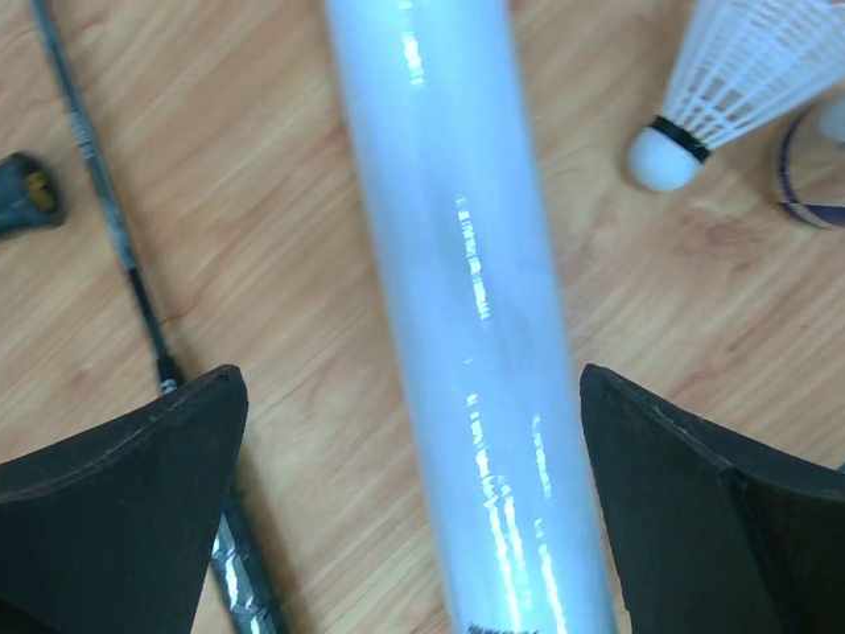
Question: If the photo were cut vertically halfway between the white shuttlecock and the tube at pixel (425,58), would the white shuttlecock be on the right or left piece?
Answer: right

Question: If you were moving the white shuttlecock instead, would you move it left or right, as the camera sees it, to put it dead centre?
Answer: left

